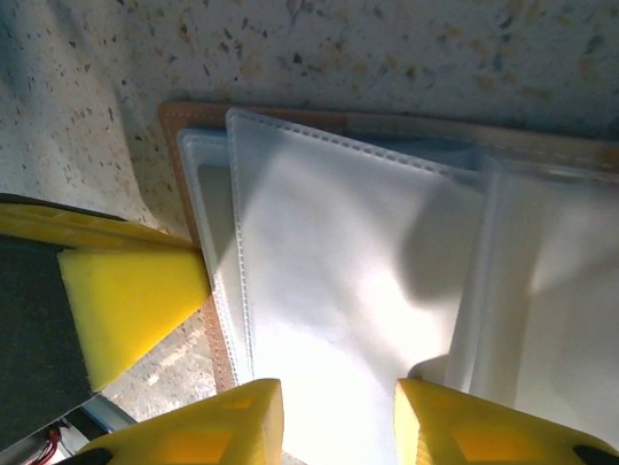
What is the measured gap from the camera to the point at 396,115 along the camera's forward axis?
80 millimetres

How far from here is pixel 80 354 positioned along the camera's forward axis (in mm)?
106

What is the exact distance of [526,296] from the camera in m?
0.074

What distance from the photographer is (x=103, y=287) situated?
0.350ft

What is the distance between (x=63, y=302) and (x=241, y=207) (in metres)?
0.045

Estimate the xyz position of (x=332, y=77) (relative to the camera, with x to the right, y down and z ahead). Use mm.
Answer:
(5, -29, 85)

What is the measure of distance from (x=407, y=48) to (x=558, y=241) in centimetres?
4.0

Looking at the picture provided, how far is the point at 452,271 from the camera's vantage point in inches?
3.12

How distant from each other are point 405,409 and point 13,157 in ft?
0.661

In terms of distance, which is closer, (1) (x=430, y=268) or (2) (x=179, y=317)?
(1) (x=430, y=268)

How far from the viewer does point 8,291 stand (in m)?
0.100

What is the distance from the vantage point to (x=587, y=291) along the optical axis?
67 millimetres

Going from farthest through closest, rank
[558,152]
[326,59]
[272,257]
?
[272,257]
[326,59]
[558,152]

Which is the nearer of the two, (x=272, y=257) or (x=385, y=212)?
(x=385, y=212)

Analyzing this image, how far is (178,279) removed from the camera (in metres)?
0.123

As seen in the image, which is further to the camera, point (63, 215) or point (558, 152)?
point (63, 215)

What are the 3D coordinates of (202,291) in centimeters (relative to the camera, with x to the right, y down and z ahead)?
(-3.1, 1.7, 13.0)

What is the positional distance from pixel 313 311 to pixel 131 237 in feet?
0.186

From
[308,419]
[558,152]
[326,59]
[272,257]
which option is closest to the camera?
[558,152]

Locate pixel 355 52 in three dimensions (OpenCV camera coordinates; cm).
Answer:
(0.8, -3.2, 8.0)

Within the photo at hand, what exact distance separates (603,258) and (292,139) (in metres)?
0.057

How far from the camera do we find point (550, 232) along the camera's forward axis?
0.068m

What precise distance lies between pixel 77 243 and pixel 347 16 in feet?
0.262
